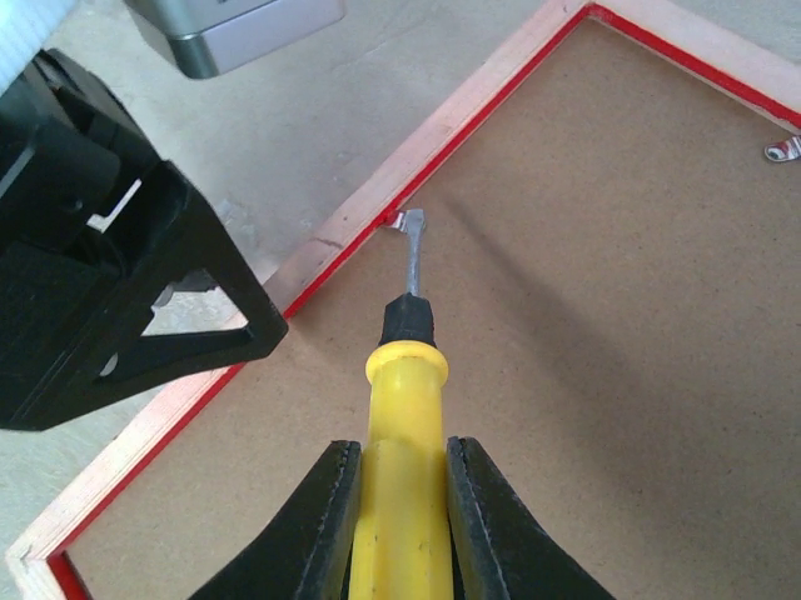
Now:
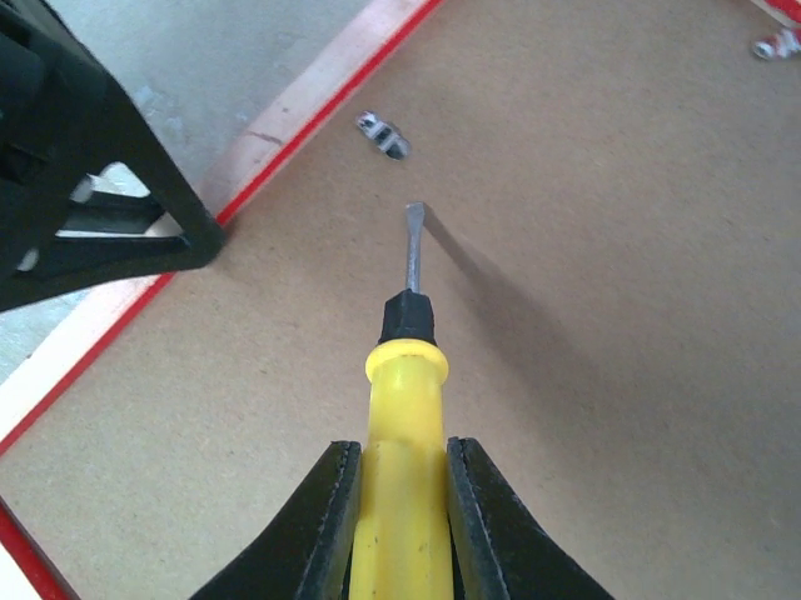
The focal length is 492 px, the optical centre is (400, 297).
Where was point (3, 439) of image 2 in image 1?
[85, 516]
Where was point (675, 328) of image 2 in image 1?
[717, 411]
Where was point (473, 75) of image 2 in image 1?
[509, 184]
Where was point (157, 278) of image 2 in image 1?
[227, 368]
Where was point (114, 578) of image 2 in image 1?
out of view
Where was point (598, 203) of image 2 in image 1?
[631, 293]
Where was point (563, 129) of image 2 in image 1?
[594, 228]
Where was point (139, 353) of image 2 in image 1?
[210, 435]
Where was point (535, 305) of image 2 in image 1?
[577, 390]
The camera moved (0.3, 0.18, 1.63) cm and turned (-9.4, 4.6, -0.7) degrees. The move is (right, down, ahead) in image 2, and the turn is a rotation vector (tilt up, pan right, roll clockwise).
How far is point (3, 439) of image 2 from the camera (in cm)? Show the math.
Match in image 1: (85, 516)
Lens distortion: small
Without the rotation = (85, 516) rotated by (9.4, -4.6, 0.7) degrees = (45, 430)
Shift in x = 45 - 3 = 42 px
Pixels from centre = 45 - 400 = -355 px
Depth = (focal length × move right - pixels from centre × move ahead) / shift = (492 × 0.3 - (-355) × 1.63) / 42 = (147.6 - (-578.65)) / 42 = 726.25 / 42 = 17.3 cm
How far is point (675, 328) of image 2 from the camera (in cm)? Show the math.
Match in image 1: (717, 411)
Lens distortion: small
Without the rotation = (717, 411) rotated by (9.4, -4.6, 0.7) degrees = (656, 328)
Shift in x = 656 - 675 = -19 px
Pixels from centre = 656 - 400 = 256 px
Depth = (focal length × move right - pixels from centre × move ahead) / shift = (492 × 0.3 - 256 × 1.63) / (-19) = (147.6 - 417.28) / (-19) = -269.68 / (-19) = 14.2 cm
